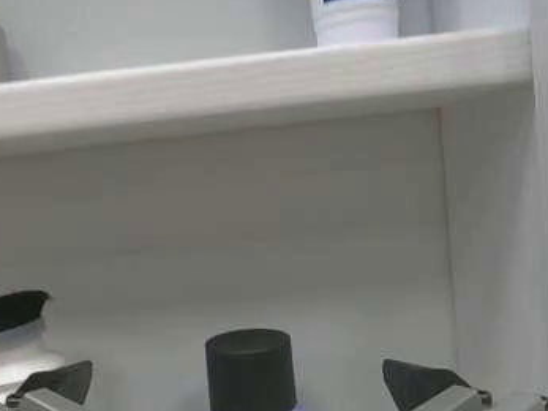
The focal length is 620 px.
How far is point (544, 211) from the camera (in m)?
0.188
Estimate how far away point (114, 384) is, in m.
0.299
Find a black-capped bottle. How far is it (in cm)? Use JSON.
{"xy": [250, 372], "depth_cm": 22.5}
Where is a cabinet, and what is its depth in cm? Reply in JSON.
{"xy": [127, 97], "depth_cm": 19.3}
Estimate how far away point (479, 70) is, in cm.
19.0
